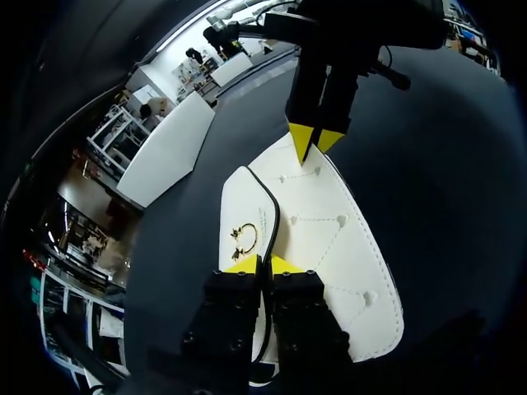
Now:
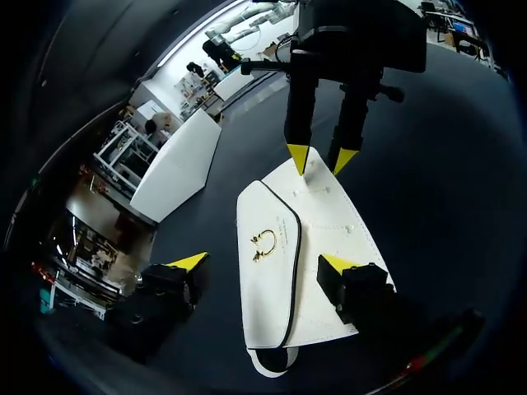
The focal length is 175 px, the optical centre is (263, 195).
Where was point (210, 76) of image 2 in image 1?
[209, 62]
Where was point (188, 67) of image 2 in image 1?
[187, 52]
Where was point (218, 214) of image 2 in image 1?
[204, 201]
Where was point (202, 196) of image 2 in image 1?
[190, 181]
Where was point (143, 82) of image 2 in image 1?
[141, 67]
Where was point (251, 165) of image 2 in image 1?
[243, 151]
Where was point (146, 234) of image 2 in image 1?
[137, 220]
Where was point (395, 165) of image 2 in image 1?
[400, 158]
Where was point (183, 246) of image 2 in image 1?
[167, 234]
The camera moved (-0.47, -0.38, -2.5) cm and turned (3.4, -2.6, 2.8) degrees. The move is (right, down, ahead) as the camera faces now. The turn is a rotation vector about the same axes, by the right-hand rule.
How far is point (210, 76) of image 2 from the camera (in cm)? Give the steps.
In image 1: (209, 62)
Lens distortion: too large to triangulate
Depth by eye ~ 381.0 cm
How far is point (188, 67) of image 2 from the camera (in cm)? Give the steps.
In image 1: (187, 52)
Lens distortion: too large to triangulate
Depth by eye ~ 337.3 cm
